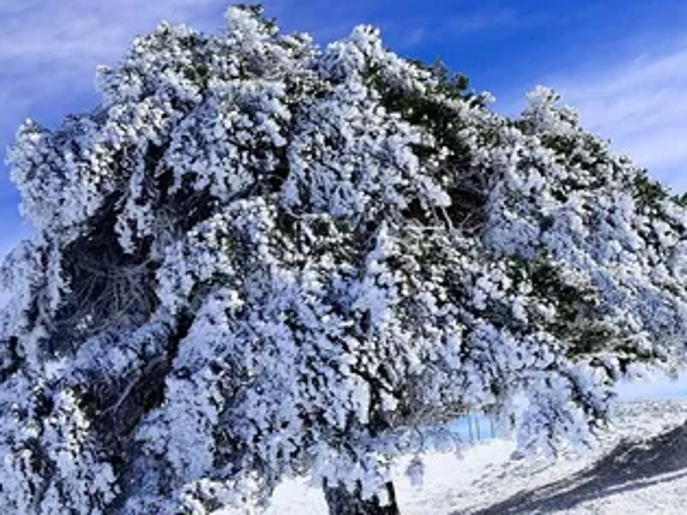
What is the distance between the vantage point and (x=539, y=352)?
35.6 ft

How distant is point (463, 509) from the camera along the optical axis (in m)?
16.3

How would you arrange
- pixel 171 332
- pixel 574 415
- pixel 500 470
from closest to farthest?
pixel 574 415, pixel 171 332, pixel 500 470

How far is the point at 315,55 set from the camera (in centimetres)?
1463

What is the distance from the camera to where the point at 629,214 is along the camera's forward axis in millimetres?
13410

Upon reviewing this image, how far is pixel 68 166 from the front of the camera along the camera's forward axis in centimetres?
1203

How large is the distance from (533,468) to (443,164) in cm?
791

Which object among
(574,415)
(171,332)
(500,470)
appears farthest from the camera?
(500,470)

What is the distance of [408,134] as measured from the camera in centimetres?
1259

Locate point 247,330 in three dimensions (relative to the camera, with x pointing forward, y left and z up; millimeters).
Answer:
(10909, 1099, -837)

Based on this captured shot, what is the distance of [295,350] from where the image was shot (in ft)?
34.2

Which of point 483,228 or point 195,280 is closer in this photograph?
point 195,280

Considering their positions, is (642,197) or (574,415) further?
(642,197)

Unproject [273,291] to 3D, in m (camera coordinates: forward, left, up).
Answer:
(11.12, 0.81, -0.39)

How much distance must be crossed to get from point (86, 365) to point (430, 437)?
4329 millimetres

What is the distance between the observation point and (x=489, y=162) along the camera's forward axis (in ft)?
44.8

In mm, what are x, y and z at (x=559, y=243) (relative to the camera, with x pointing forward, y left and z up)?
(12882, -2915, 191)

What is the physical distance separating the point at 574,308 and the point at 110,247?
658 cm

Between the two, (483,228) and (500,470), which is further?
(500,470)

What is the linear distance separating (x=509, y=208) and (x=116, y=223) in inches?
212

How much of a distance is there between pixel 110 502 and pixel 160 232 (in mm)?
3768

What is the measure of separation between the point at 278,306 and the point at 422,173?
3.08 meters

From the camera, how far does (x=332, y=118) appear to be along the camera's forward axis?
12518 mm
